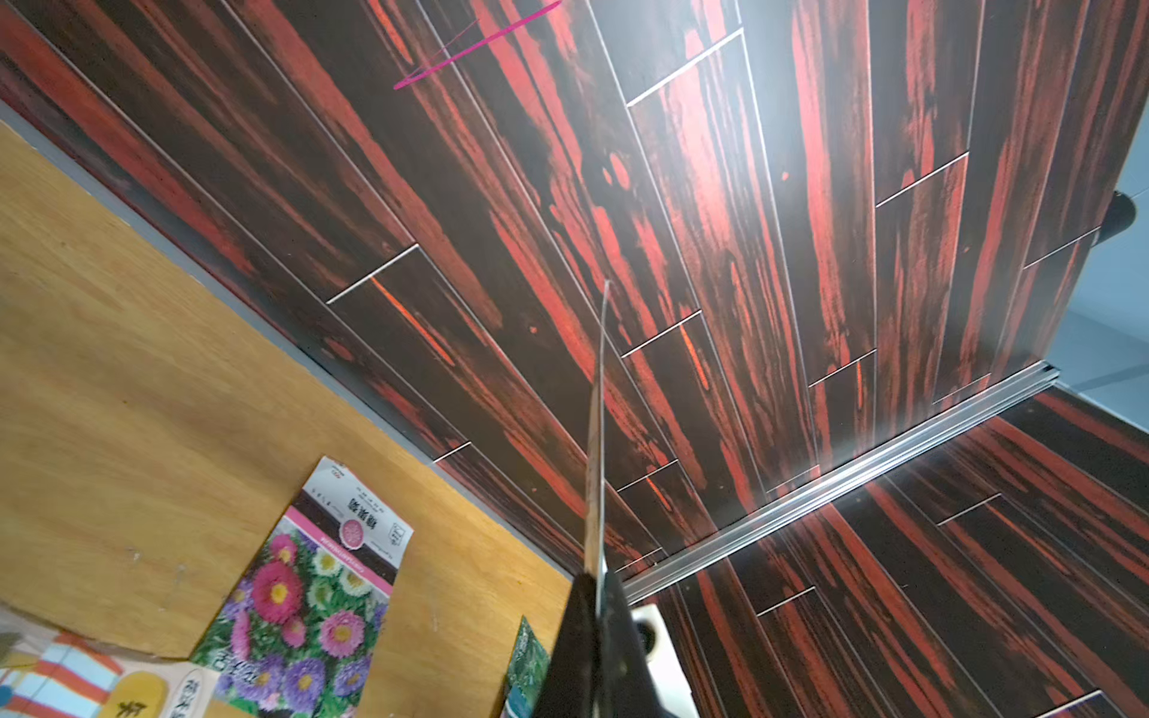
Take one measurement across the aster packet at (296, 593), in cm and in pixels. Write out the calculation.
Physical size ≈ 11.1 cm
Edges: (252, 564), (376, 646)
Apparent size = √((376 - 252)² + (646 - 564)²) = 149 px
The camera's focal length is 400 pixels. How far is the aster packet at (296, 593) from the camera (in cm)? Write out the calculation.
Distance from the camera = focal length · physical size / apparent size = 400 · 11.1 / 149 = 29.8 cm
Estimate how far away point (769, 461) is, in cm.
70.2
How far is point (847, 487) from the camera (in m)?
0.758
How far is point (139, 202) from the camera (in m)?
0.311
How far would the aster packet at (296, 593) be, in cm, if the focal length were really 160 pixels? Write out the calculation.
Distance from the camera = focal length · physical size / apparent size = 160 · 11.1 / 149 = 11.9 cm
